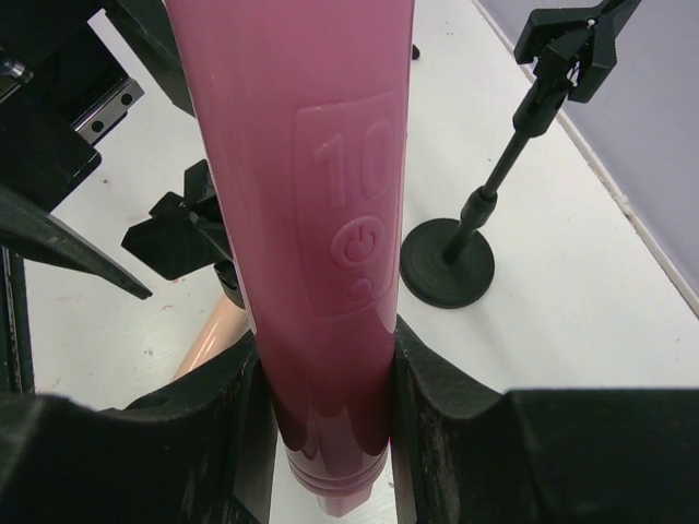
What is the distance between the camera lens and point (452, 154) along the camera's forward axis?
0.566 metres

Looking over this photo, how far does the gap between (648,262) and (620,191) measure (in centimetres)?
10.4

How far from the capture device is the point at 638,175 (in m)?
0.530

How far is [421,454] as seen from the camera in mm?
67

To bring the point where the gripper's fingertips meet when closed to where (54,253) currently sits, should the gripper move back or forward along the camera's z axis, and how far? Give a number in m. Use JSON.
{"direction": "forward", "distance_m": 0.038}

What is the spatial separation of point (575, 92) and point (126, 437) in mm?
255

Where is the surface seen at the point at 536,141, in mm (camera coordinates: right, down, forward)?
(251, -167, 580)

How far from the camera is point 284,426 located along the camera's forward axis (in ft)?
0.343

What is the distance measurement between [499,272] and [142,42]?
429 mm

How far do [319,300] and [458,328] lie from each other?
16.63 inches

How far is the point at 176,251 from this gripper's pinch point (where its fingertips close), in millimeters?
78

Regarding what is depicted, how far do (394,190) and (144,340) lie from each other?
1.507ft

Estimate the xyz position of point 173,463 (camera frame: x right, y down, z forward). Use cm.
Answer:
(-2.3, 2.5, 5.4)

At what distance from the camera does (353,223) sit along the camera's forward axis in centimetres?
6.6

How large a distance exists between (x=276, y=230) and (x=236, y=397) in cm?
3.8

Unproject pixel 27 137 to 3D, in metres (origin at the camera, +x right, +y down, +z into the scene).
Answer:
(-0.139, -0.055, 0.182)

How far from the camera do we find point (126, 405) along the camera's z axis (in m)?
0.429

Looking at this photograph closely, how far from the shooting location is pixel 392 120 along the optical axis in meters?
0.061

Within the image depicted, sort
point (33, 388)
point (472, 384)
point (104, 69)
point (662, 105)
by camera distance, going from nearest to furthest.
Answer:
point (472, 384), point (104, 69), point (33, 388), point (662, 105)

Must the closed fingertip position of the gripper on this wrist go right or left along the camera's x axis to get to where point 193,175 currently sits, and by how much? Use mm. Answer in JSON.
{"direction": "left", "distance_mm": 62}

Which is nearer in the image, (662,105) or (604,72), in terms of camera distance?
(604,72)

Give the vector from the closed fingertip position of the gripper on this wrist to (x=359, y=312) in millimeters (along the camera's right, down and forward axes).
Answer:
(7, -11, -71)

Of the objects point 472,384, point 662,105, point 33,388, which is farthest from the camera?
point 662,105

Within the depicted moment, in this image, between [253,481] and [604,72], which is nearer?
[253,481]

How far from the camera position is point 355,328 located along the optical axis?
0.261 feet

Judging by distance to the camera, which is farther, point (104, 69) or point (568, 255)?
point (568, 255)

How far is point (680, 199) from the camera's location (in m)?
0.487
